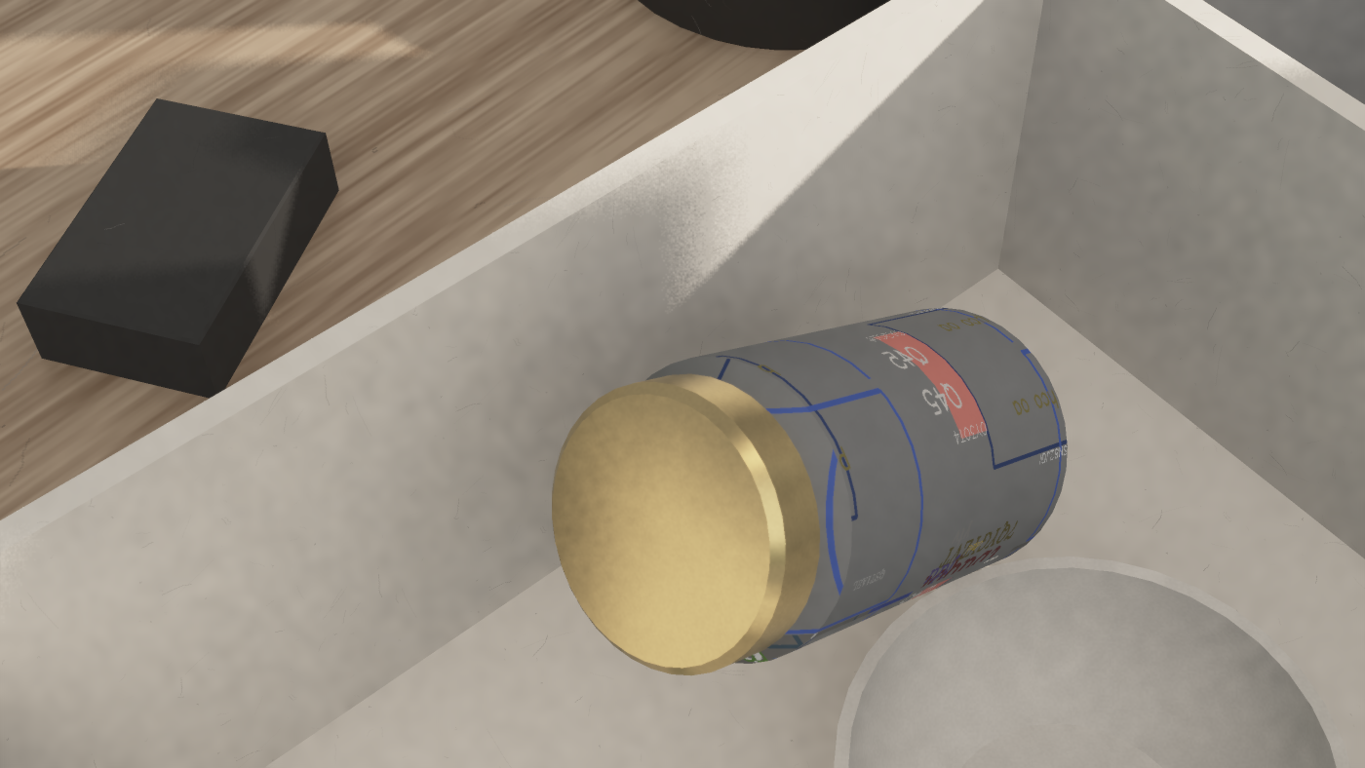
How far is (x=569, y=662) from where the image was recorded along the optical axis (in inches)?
17.55

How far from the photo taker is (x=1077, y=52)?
0.446 m

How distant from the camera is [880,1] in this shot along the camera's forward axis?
1.873 ft

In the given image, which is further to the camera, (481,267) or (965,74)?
(965,74)

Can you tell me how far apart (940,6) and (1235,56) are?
6.5cm

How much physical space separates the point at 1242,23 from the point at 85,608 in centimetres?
30.8

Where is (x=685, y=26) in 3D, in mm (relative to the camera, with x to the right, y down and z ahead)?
(1, -112, 584)

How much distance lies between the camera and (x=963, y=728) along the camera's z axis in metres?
0.425

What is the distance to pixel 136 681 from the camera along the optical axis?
378mm

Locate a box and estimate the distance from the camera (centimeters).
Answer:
(181,249), 50.2 centimeters

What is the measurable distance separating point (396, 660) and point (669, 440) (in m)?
0.128

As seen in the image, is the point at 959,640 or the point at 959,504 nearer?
the point at 959,504

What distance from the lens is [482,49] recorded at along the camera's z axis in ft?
1.926

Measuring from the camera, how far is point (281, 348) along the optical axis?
51.2 cm

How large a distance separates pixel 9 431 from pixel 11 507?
1.00 inches

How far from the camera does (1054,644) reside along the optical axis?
0.428m

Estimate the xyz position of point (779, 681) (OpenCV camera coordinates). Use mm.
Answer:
(23, 70, 441)
